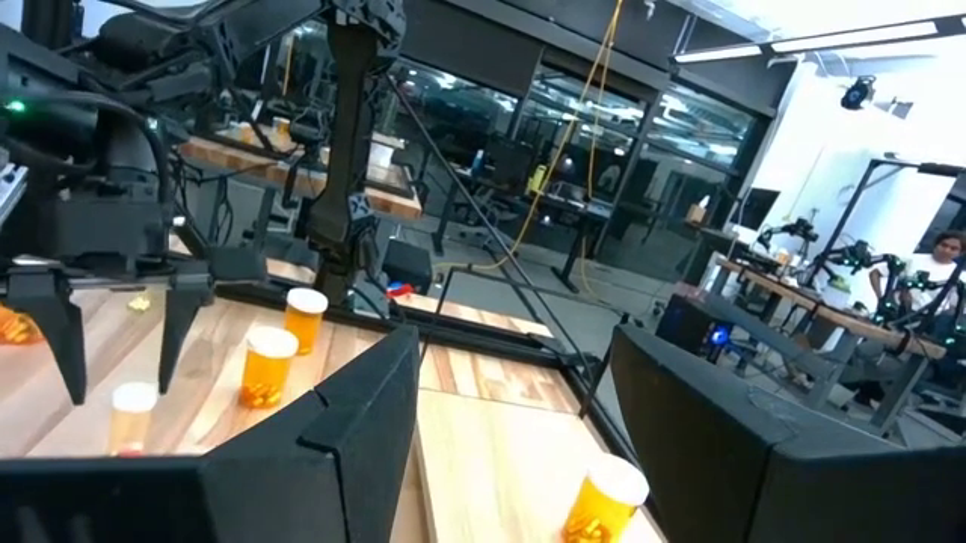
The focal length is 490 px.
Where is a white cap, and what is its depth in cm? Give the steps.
Pixel: (304, 299)
Endpoints: (287, 300), (326, 300)
Apparent size = 326 - 287 = 39 px
Real size ≈ 4.3 cm
Depth = focal length · real size / apparent size = 490 · 4.3 / 39 = 54.0 cm
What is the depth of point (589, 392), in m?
0.69
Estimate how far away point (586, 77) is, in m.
4.64
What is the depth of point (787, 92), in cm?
469.5
